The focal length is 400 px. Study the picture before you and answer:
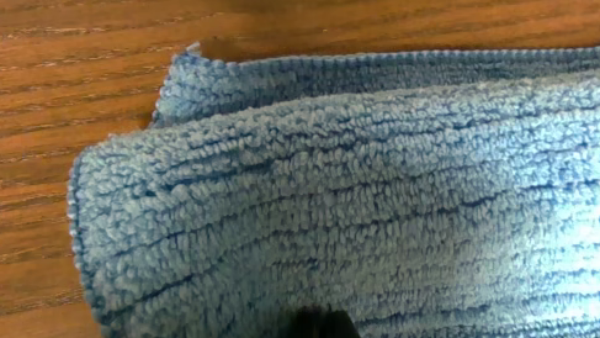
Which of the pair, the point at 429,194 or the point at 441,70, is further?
the point at 441,70

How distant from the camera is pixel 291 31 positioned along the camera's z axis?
11.1cm

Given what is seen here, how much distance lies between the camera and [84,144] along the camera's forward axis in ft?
0.332

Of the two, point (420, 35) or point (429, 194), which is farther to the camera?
point (420, 35)

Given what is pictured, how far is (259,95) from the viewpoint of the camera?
98 millimetres

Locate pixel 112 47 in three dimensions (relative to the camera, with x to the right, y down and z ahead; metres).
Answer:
(-0.048, -0.031, 0.106)

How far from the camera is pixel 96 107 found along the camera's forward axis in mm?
103

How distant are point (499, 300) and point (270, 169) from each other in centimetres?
6.1

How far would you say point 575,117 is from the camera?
0.086 meters

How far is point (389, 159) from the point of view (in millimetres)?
82

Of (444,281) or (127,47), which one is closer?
(444,281)

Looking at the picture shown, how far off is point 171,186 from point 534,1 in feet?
0.389

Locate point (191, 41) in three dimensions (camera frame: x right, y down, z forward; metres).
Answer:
(-0.028, -0.033, 0.108)

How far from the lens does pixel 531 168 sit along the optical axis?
85mm

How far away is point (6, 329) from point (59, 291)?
1.4 cm

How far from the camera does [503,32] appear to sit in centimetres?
11.7

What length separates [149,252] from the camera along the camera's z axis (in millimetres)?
71

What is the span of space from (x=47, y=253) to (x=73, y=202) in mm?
34

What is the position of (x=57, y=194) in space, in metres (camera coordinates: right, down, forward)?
(-0.058, 0.006, 0.099)

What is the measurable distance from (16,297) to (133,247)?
0.152ft
